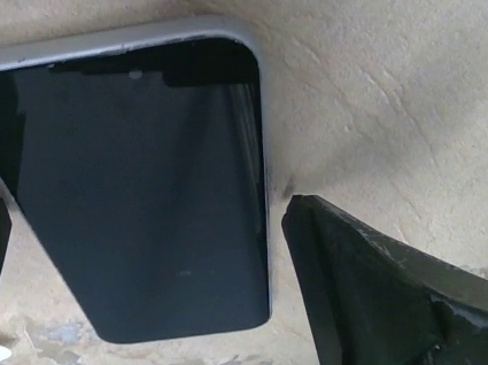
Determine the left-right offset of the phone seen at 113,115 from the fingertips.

left: 7 millimetres

